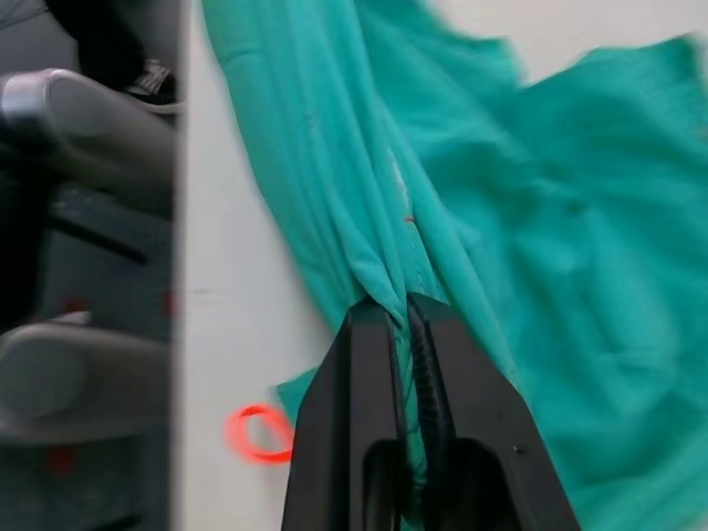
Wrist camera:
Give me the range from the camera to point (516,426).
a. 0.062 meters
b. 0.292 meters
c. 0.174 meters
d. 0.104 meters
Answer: a. 0.062 meters
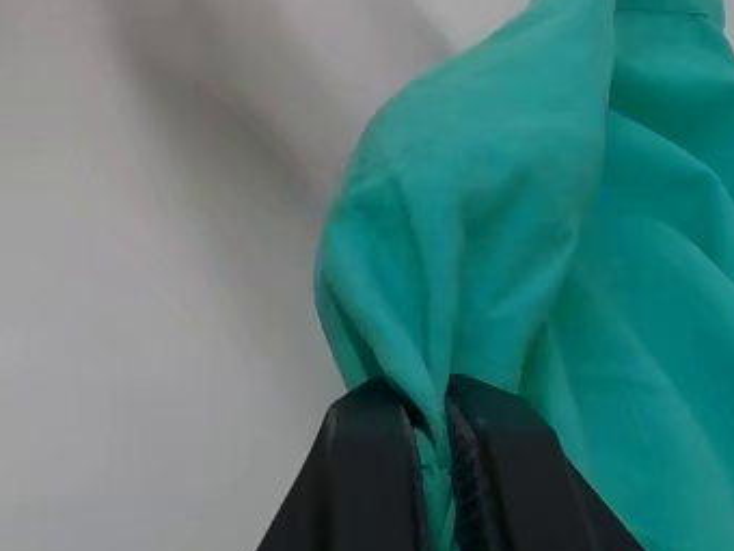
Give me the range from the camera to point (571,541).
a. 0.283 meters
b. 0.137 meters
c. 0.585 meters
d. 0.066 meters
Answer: d. 0.066 meters
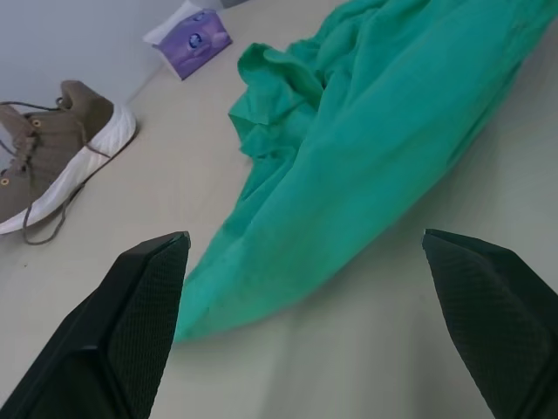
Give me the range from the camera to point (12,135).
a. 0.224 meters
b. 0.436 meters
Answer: b. 0.436 meters
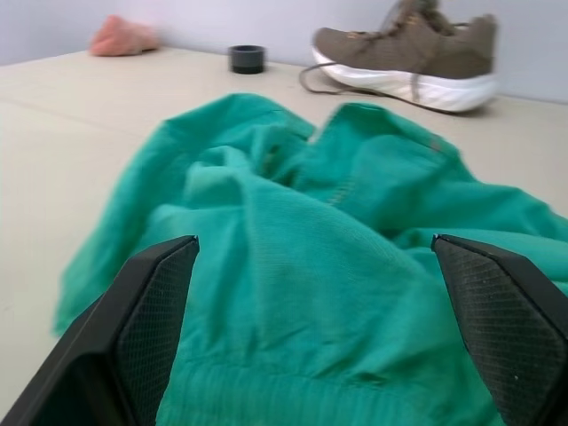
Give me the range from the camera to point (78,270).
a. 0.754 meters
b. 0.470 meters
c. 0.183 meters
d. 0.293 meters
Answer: c. 0.183 meters
